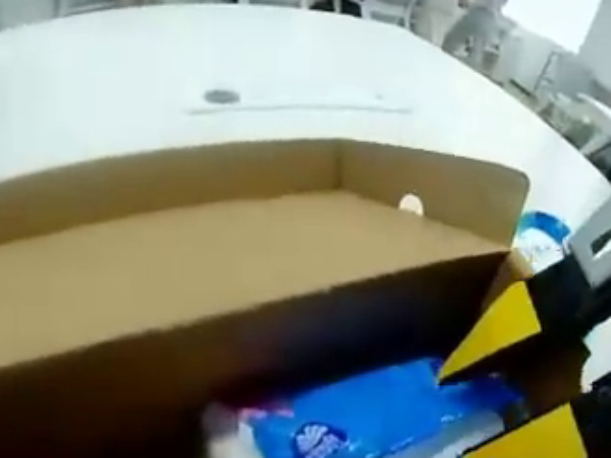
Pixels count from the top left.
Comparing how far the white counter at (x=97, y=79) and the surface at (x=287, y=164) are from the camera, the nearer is the surface at (x=287, y=164).
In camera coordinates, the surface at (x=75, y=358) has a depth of 9.0 cm.
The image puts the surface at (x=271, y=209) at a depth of 23.3 cm.
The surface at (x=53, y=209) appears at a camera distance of 20.4 cm.
